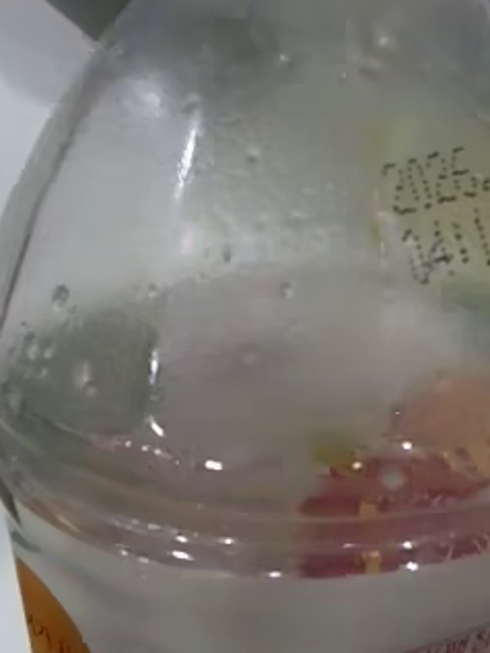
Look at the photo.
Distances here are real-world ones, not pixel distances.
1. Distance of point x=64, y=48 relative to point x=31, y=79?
0.033 metres
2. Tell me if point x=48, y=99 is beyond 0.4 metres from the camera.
yes
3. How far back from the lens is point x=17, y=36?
0.645 metres
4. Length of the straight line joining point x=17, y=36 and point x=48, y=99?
0.074 metres
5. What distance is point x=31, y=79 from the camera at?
0.622 metres
